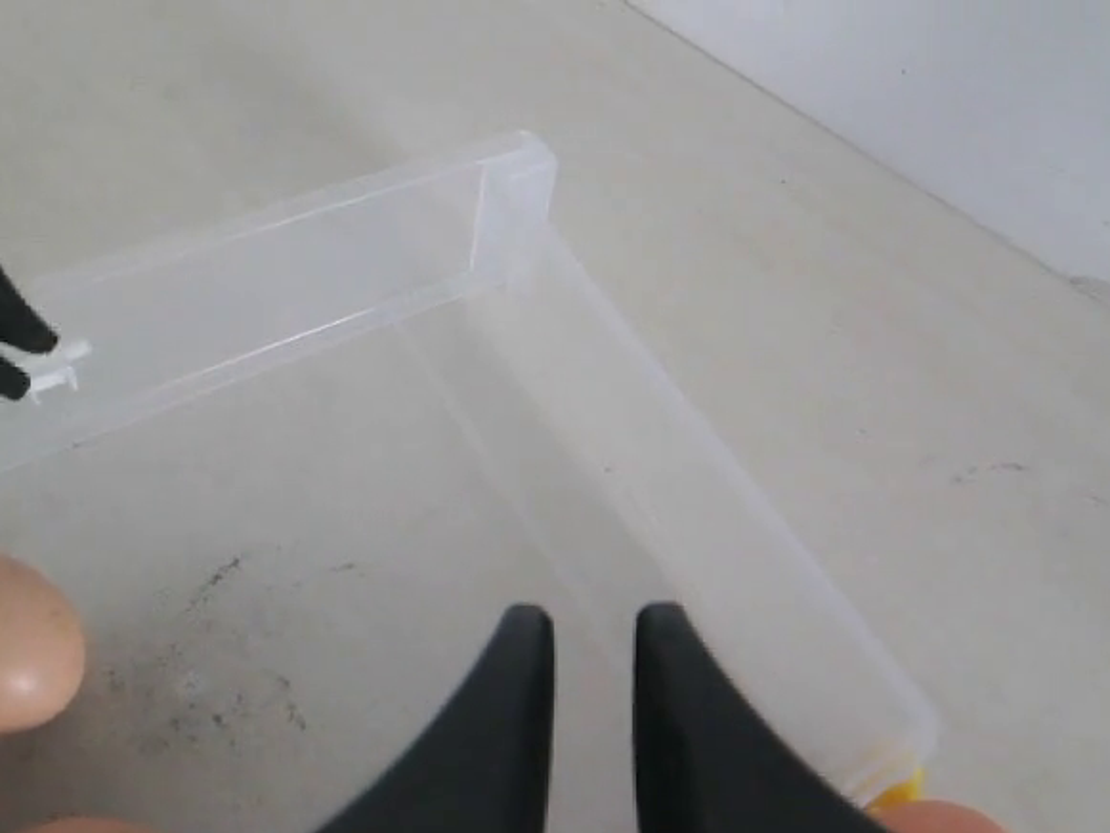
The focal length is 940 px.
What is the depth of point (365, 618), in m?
0.307
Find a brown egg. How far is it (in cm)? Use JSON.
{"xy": [41, 625], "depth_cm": 24.3}
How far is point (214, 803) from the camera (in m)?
0.270
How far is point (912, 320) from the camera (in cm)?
43.5
